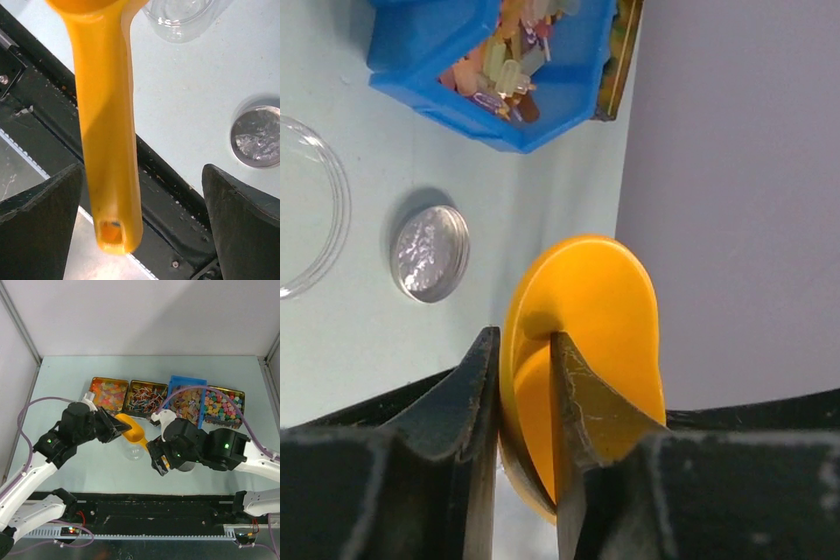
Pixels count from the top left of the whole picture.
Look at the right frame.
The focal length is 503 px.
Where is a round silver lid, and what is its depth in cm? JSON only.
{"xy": [432, 252], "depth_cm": 44.2}
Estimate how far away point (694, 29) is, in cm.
76.3
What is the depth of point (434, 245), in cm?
44.3
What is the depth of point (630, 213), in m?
0.85
